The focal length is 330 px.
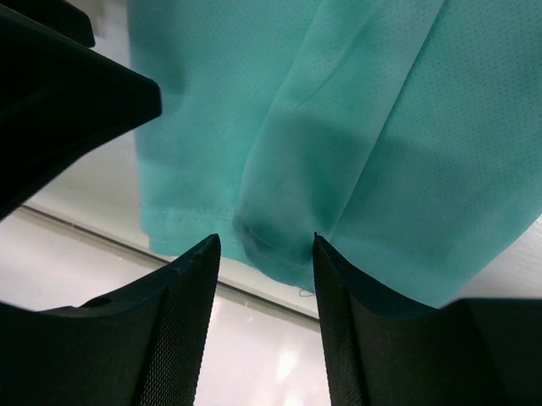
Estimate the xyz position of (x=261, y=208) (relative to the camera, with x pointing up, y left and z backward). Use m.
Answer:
(-0.003, 0.007, -0.144)

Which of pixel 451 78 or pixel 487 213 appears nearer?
pixel 451 78

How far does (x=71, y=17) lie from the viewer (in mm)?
120

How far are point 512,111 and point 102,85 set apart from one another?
0.421 ft

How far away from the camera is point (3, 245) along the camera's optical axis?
9.24 inches

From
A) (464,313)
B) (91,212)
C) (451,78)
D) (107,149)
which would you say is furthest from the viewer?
(91,212)

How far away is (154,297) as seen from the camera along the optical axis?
3.14 inches

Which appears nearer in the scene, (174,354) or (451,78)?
(174,354)

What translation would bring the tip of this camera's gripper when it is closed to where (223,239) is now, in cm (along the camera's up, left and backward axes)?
(-0.1, 2.2, -1.9)

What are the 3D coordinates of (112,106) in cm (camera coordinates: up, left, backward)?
(2.9, 5.1, -10.1)

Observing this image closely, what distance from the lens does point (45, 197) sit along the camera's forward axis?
0.200m

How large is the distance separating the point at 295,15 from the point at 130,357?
10.7 cm

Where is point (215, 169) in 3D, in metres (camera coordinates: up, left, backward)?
(0.014, 0.028, -0.148)

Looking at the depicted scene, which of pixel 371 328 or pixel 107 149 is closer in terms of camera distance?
pixel 371 328

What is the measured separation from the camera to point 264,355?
0.225 meters

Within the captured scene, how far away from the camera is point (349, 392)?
2.96 inches

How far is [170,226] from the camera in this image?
0.167 meters

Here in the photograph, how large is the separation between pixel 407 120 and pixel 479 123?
24 millimetres

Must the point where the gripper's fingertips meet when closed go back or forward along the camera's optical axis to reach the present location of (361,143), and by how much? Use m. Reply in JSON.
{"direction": "back", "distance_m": 0.025}

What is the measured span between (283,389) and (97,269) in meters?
0.158

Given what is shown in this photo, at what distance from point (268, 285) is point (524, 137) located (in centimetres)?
13.8

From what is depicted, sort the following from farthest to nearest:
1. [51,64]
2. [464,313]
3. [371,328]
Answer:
[51,64], [371,328], [464,313]

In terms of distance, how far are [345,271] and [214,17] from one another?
9.7cm

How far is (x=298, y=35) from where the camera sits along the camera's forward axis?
0.366 feet

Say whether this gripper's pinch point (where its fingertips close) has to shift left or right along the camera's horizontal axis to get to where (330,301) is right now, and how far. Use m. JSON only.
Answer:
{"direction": "right", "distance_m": 0.021}

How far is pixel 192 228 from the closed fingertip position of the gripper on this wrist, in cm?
4.1

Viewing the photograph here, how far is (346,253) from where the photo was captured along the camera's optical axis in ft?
0.518
